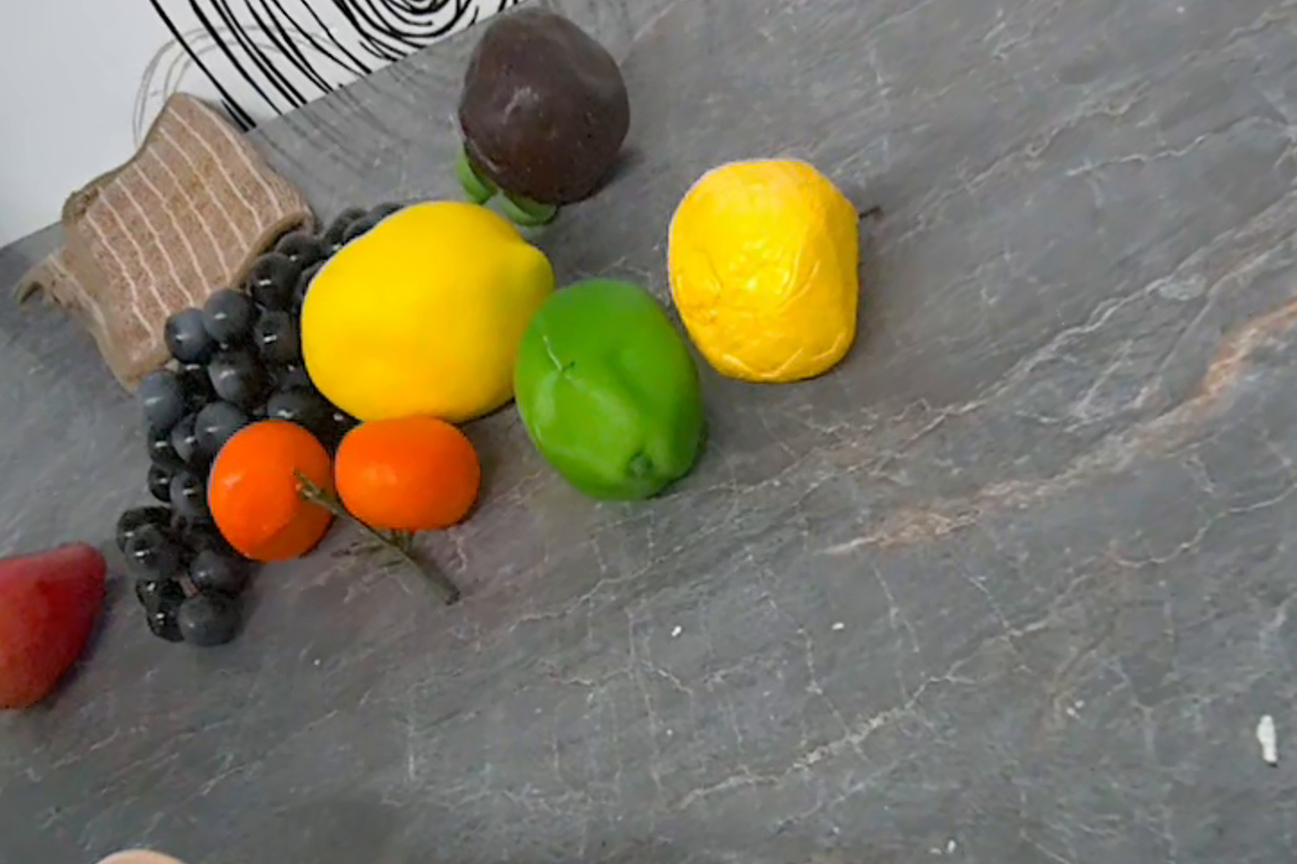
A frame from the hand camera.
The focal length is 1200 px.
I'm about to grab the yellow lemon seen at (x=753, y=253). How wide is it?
50 millimeters
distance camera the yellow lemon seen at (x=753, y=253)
307 millimeters
